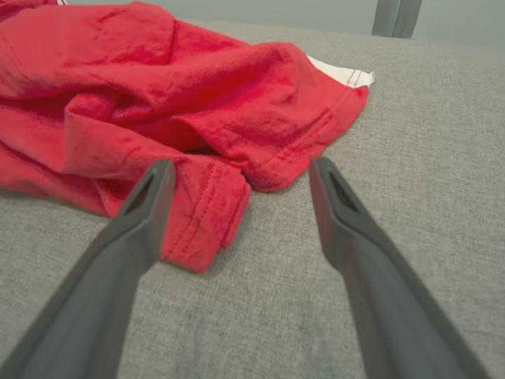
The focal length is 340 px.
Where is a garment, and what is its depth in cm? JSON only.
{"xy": [117, 79], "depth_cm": 16.5}
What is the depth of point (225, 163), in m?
0.178
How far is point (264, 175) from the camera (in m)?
0.187
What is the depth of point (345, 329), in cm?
14.0
